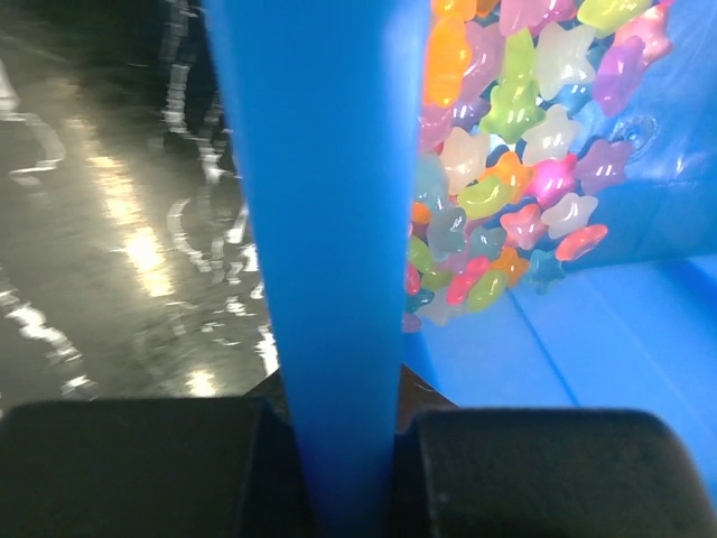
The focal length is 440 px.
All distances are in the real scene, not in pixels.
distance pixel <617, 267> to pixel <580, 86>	3.3 inches
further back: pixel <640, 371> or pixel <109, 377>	pixel <109, 377>
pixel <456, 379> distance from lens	6.1 inches
